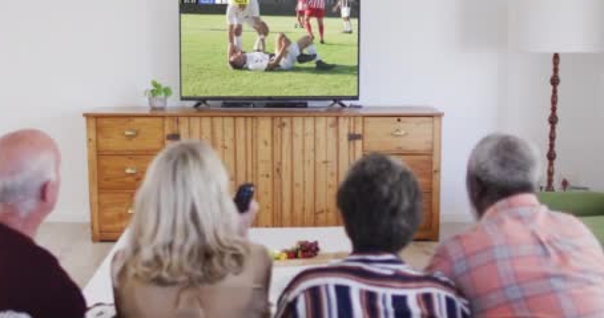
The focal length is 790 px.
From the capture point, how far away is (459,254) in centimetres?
185

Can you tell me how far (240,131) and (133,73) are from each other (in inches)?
39.4

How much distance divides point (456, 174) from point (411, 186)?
4.01 m

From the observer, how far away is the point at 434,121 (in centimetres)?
502

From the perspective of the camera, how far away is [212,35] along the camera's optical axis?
5243mm

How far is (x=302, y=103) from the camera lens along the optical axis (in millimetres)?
5335

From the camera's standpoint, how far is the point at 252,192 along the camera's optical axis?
8.12ft

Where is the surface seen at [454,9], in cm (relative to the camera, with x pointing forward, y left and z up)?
(550, -105, 103)

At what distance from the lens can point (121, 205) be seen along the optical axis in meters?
5.06

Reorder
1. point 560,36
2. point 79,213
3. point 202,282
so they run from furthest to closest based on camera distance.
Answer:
point 79,213
point 560,36
point 202,282

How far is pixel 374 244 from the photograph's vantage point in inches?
67.1

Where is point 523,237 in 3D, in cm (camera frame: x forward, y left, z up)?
(185, -51, -18)

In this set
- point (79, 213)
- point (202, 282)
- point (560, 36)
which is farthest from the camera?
point (79, 213)

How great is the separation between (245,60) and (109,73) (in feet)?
3.26

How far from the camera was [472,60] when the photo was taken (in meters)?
5.55

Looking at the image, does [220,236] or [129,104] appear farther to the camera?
[129,104]

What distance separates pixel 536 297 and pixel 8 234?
3.91 feet

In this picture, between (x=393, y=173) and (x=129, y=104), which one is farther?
(x=129, y=104)

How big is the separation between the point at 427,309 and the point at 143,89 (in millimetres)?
4182

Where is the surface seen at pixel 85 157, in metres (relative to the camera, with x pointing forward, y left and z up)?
(5.56, 1.55, 0.01)

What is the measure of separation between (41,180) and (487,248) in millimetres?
1054

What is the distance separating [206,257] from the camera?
1685mm

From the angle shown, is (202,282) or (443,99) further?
(443,99)
